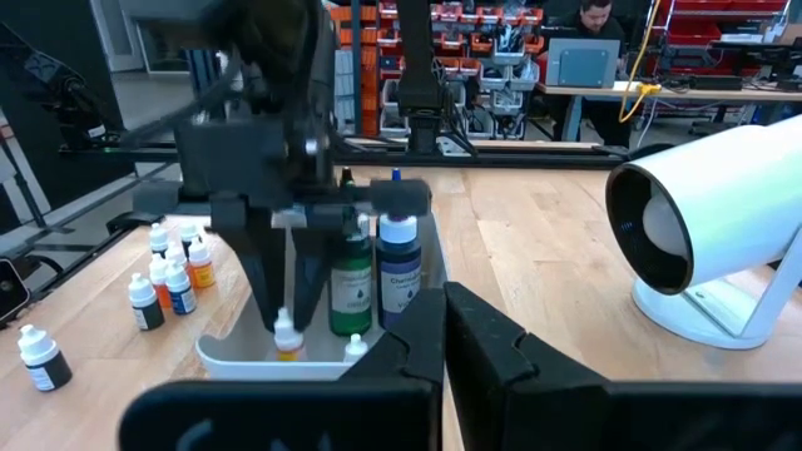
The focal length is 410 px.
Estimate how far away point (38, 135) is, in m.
2.24
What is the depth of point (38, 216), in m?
2.21
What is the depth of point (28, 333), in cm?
26.2
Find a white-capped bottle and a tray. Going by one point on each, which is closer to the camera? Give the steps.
White-capped bottle: at (143, 298), depth ≈ 32.0 cm
Tray: at (229, 352), depth ≈ 24.0 cm
Depths: 24.0 < 32.0
Closer: tray
